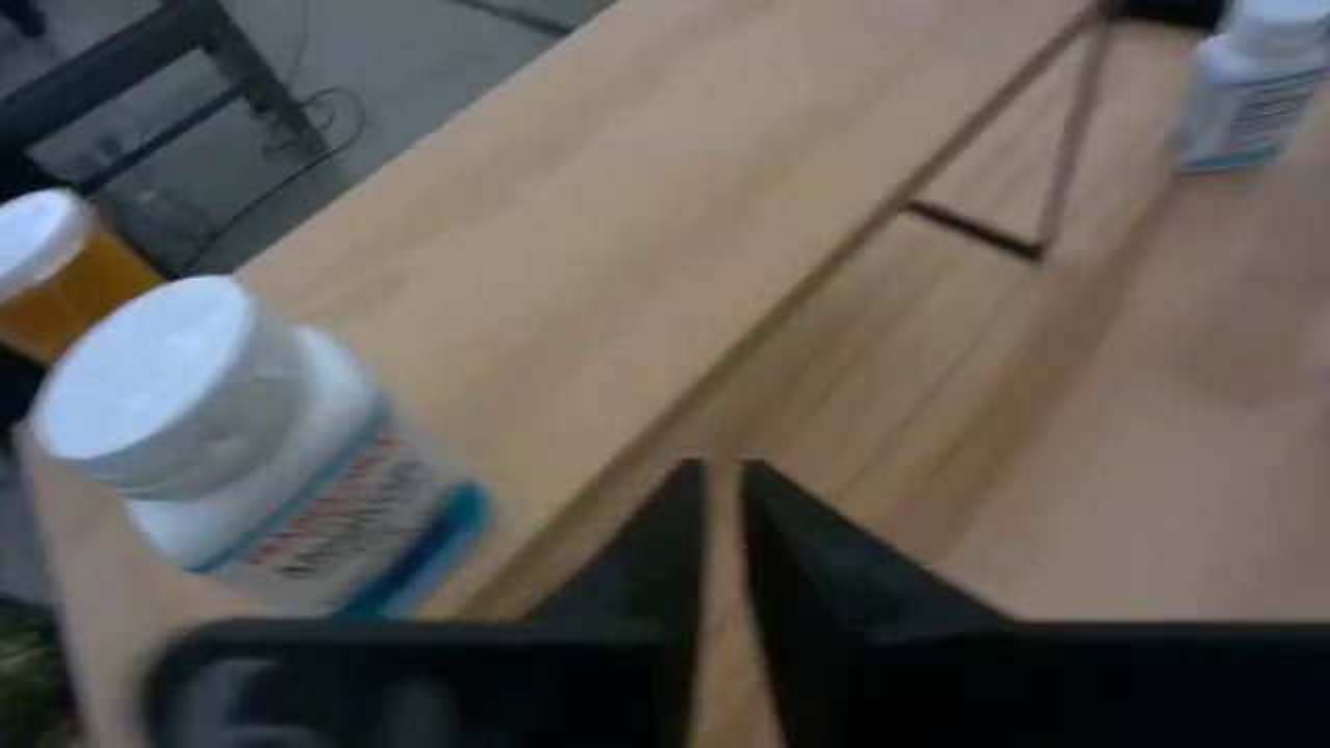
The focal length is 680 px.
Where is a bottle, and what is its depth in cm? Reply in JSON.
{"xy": [210, 406], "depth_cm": 11.4}
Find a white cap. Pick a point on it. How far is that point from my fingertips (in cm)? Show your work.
Where the fingertips would meet: at (731, 498), depth ≈ 11.0 cm
White cap: at (169, 397), depth ≈ 11.4 cm
Ahead = object depth − fingertip depth = 11.4 − 11.0 = 0.4 cm
Right of the fingertips ≈ -9.6 cm
Down from the fingertips ≈ -1.6 cm
Total distance = √(ahead² + right² + down²) = √(0.4² + (-9.6)² + (-1.6)²) = 9.7 cm
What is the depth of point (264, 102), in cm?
227.0
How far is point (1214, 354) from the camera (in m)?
0.310
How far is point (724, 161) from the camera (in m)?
0.240
